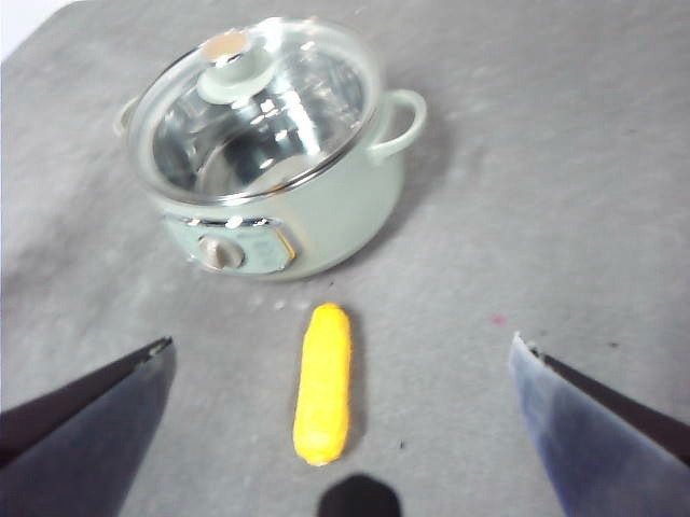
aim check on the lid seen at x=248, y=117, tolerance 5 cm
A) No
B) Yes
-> A) No
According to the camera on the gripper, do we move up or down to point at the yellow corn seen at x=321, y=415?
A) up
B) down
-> B) down
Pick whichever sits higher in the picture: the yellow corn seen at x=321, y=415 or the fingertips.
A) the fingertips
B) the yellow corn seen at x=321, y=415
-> A) the fingertips
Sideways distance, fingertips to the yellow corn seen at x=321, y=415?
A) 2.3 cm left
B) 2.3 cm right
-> A) 2.3 cm left
